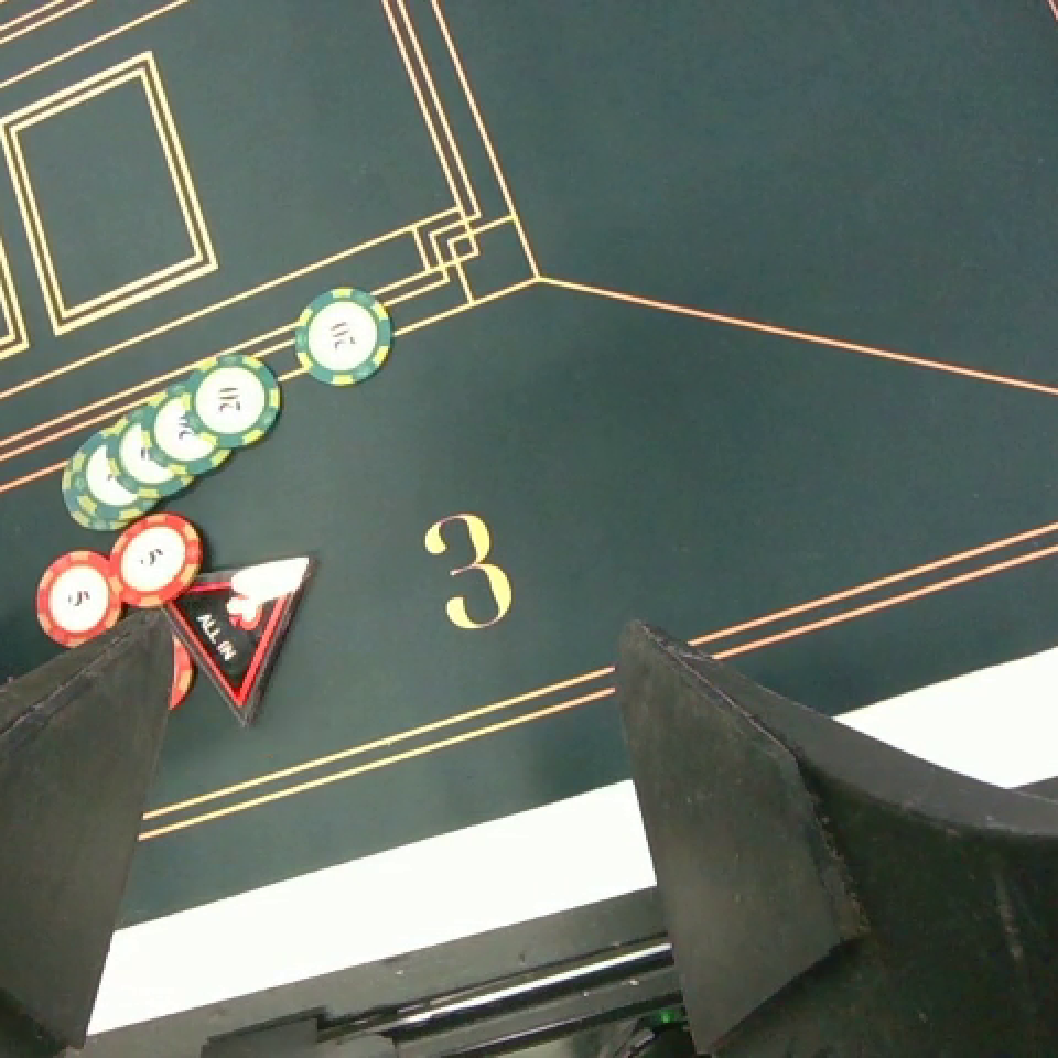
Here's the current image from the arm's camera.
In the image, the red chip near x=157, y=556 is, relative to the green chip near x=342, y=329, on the left.
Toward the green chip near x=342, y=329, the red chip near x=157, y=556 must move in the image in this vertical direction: up.
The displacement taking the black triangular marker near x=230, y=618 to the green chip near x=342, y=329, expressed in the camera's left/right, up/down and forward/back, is 1.7 inches right, 4.6 inches up and 0.3 inches forward.
